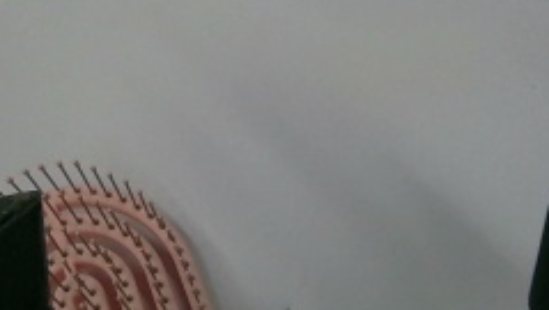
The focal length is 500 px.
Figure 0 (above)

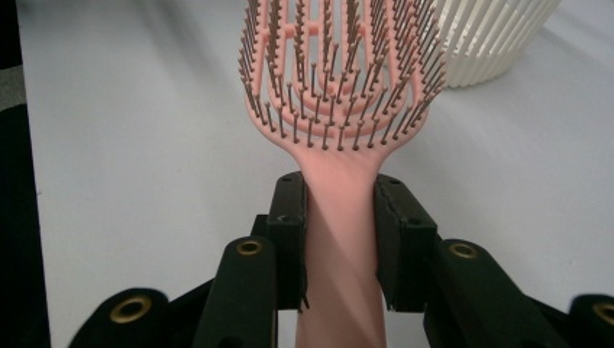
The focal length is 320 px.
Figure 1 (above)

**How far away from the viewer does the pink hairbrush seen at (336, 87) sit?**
93 millimetres

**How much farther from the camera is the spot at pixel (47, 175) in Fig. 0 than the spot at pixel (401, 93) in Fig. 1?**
85 millimetres

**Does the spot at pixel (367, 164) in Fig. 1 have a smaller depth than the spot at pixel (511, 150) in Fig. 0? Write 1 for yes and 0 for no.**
1

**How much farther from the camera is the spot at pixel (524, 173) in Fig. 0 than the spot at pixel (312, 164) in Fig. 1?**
90 millimetres

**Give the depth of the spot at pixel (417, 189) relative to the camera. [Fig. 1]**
195 millimetres

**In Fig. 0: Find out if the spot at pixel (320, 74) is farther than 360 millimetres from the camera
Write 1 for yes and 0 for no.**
0

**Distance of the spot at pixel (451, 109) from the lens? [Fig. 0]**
198 millimetres

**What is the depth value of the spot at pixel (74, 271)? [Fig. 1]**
176 millimetres

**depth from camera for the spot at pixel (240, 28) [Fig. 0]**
218 millimetres

